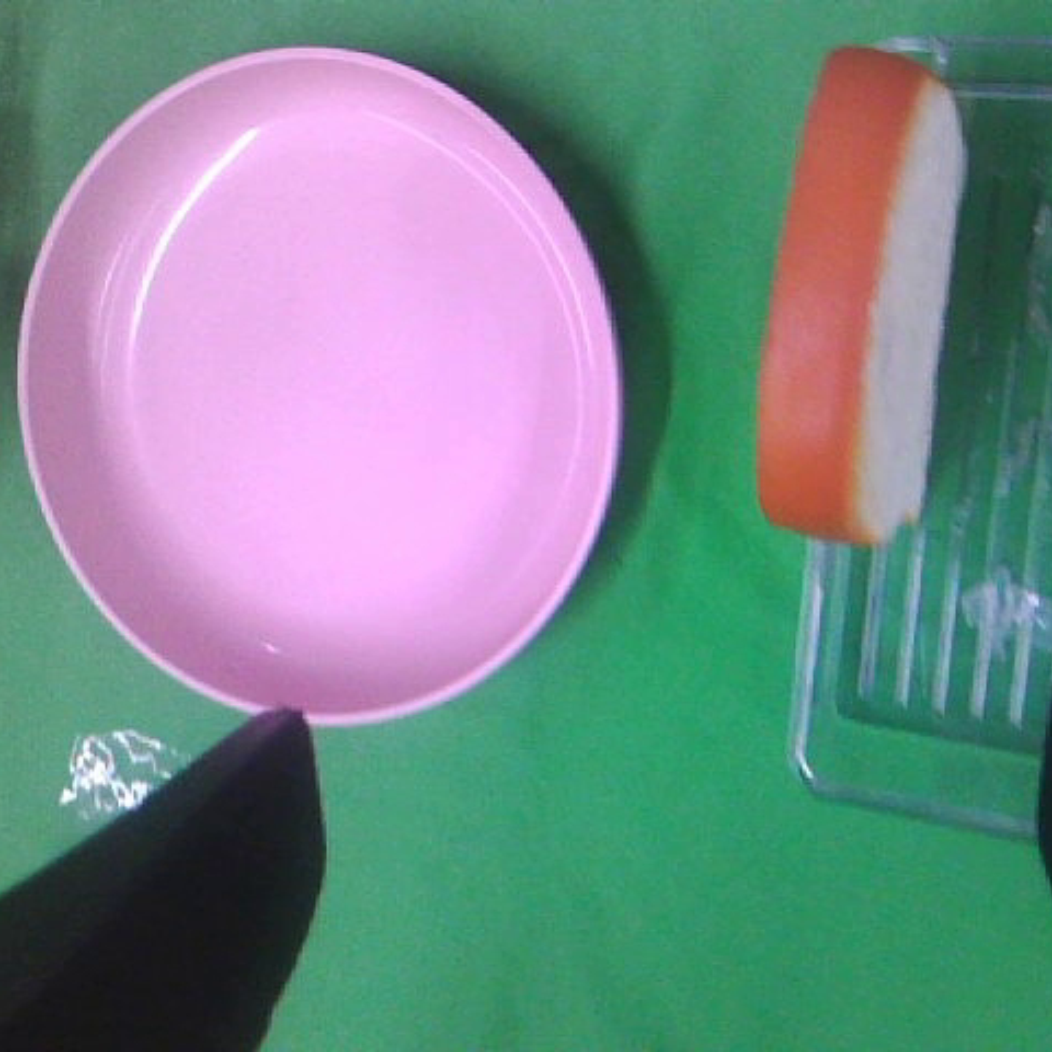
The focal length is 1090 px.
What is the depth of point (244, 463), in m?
0.383
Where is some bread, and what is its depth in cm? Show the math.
Position in the image: (851, 345)
Opposite edges: (829, 537), (889, 56)
Size in the image = sqrt((889 - 829)**2 + (537 - 56)**2) = 485 px
Real size ~ 10.2 cm
Depth = focal length * real size / size in the image = 1090 * 10.2 / 485 = 22.9 cm
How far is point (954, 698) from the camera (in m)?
0.340
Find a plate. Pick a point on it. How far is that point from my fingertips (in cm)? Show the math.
Where the fingertips would meet: pixel (661, 773), depth ~ 12.0 cm
Plate: pixel (321, 384), depth ~ 37.4 cm
Ahead = object depth - fingertip depth = 37.4 - 12.0 = 25.4 cm
Right of the fingertips ~ -11.5 cm
Down from the fingertips ~ -6.7 cm
Total distance = sqrt(ahead**2 + right**2 + down**2) = sqrt(25.4**2 + (-11.5)**2 + (-6.7)**2) = 28.7 cm
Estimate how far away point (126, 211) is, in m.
0.379
